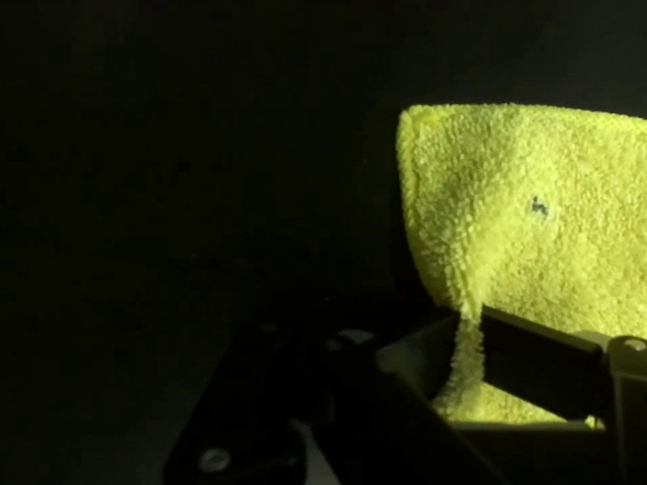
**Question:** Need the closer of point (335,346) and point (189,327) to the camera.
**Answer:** point (335,346)

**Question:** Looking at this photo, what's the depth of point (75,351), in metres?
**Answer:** 0.162 metres

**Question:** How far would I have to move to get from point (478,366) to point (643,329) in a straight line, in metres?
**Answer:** 0.057 metres

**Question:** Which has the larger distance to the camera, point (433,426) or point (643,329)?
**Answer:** point (643,329)

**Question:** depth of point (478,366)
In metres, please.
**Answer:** 0.147 metres

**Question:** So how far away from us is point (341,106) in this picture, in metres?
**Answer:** 0.159 metres

